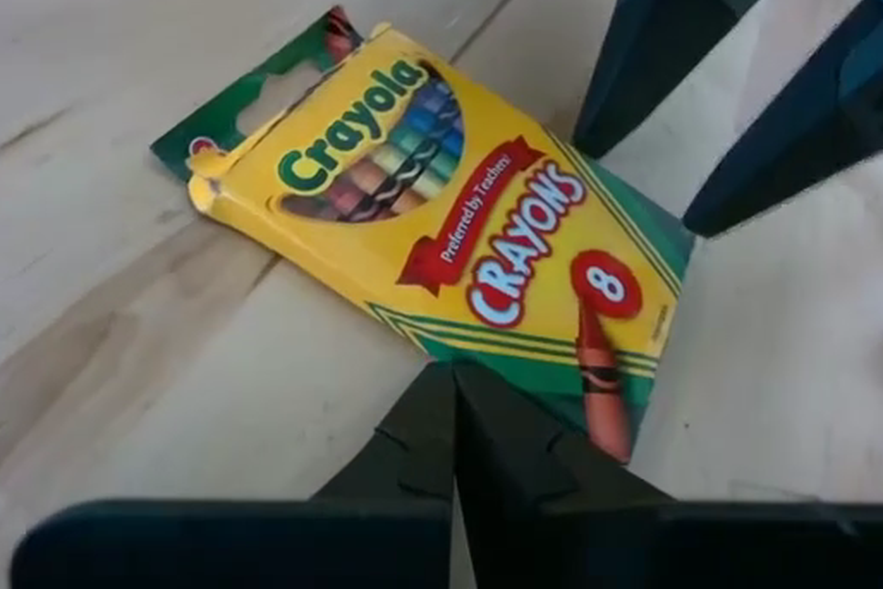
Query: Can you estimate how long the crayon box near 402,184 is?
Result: 10.9 cm
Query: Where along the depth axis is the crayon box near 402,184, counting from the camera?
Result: 11.8 cm
